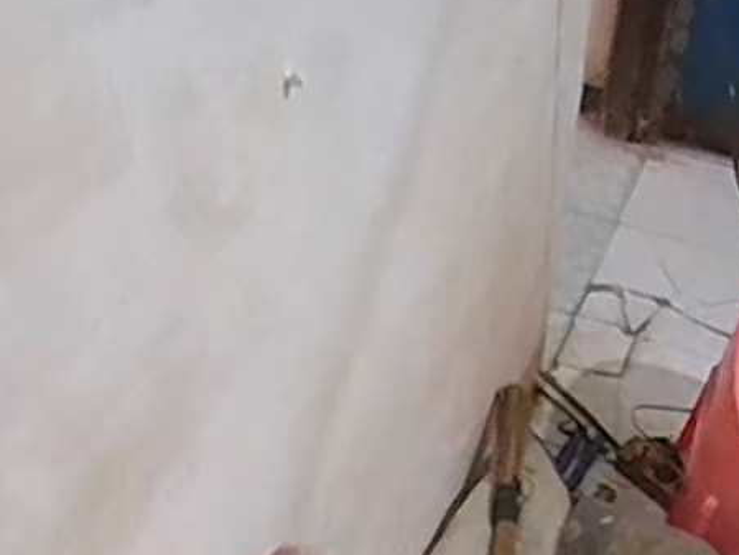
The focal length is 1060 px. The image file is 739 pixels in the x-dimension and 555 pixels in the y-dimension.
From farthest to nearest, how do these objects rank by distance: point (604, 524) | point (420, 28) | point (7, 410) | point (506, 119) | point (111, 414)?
point (604, 524), point (506, 119), point (420, 28), point (111, 414), point (7, 410)

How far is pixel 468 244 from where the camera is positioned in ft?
3.515

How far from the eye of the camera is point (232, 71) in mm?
568

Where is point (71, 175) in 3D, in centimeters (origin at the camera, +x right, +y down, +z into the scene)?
(-12.2, -4.4, 47.2)

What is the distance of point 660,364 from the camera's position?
5.843 feet

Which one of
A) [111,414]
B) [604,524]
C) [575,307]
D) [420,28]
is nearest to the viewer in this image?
[111,414]

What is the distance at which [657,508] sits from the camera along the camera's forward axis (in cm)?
159.2

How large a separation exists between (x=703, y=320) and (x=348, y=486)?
1.062 meters

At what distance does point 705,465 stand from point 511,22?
2.050 feet

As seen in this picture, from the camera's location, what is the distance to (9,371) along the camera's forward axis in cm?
47.7

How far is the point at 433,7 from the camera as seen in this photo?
2.609ft

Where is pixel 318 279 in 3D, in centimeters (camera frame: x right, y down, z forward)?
(-3.3, 0.1, 75.1)

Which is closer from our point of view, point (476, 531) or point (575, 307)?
point (476, 531)

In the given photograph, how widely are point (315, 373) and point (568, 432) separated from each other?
3.229 feet

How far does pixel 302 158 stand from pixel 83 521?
24.5 centimetres

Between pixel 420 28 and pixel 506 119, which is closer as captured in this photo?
pixel 420 28

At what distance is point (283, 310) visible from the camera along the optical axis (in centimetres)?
71.3

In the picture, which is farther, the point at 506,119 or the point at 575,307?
the point at 575,307

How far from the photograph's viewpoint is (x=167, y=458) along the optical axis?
630 mm

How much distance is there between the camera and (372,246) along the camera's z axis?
825 mm

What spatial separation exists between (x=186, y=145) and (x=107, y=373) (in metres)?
0.117

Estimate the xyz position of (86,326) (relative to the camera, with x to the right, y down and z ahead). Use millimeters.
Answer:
(-127, 22, 518)

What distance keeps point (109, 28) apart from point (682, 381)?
4.826 feet
